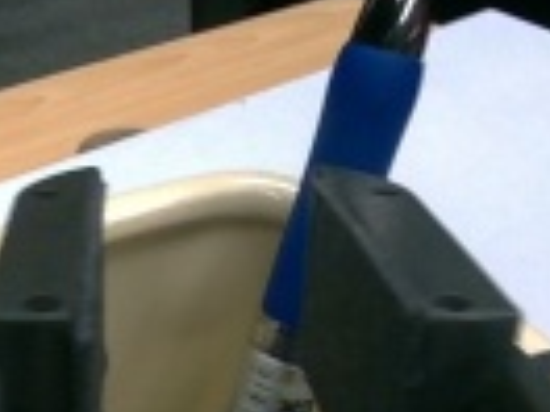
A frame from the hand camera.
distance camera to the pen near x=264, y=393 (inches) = 4.5
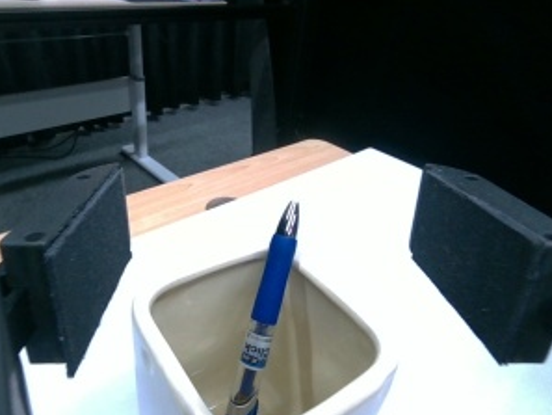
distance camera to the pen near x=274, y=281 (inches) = 6.8
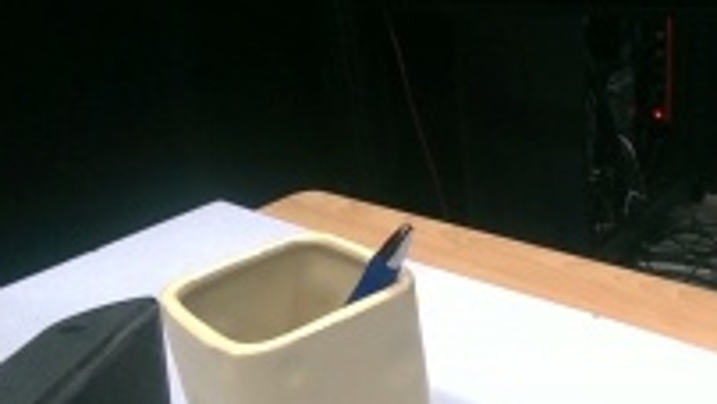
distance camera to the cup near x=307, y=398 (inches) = 10.6
